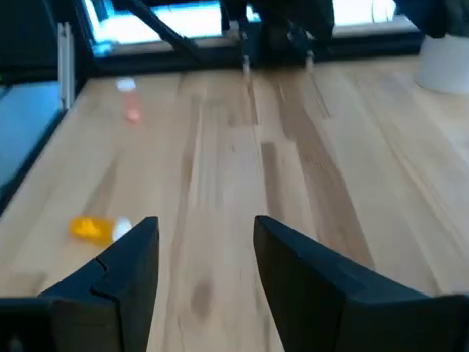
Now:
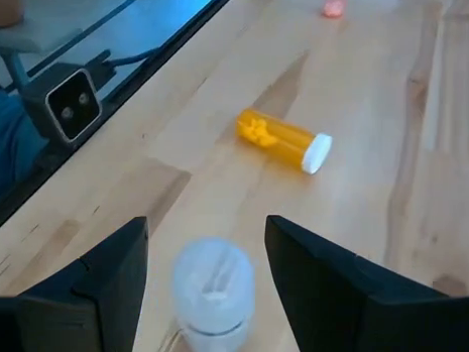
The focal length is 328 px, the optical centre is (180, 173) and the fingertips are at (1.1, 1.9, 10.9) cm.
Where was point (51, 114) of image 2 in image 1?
out of view
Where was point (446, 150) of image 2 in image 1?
[202, 204]
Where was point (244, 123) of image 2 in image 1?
[76, 226]
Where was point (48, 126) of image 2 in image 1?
out of view
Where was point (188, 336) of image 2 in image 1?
out of view
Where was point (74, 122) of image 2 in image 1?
out of view
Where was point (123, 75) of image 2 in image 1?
out of view
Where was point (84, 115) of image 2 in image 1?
out of view
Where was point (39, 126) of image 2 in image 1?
out of view
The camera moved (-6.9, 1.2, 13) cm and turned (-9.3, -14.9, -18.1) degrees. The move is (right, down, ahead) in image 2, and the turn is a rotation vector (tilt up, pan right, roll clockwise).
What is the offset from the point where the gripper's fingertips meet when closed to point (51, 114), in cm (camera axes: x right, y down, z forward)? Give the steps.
In image 1: out of view, so can't triangulate
Depth ~ 22.3 cm
Right of the camera = (x - centre x) * depth / focal length = (51 - 180) * 22.3 / 328 = -8.8 cm
Down from the camera = (y - centre y) * depth / focal length = (114 - 173) * 22.3 / 328 = -4.0 cm
From the fingertips = (right, down, depth) - fingertips = (-8.8, -4.0, 22.3) - (1.1, 1.9, 10.9) = (-9.9, -5.9, 11.4) cm
Between the fingers? no
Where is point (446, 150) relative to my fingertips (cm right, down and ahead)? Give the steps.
In image 1: (202, 204)
Lens distortion: small
Corrected for the turn = (202, 204) rotated by (9.3, 14.9, 18.1) degrees = (287, 171)
Disparity in x = 287 - 446 = -159 px
Pixels from centre = 287 - 180 = 107 px
Depth = (focal length * move right - pixels from centre * move ahead) / disparity = (328 * (-6.9) - 107 * 13) / (-159) = (-2263.2 - 1391) / (-159) = -3654.2 / (-159) = 23.0 cm
Right of the camera ~ 18.9 cm
Down from the camera ~ -1.6 cm
From the fingertips = (right, down, depth) - fingertips = (18.9, -1.6, 23.0) - (1.1, 1.9, 10.9) = (17.8, -3.5, 12.1) cm
Between the fingers? no
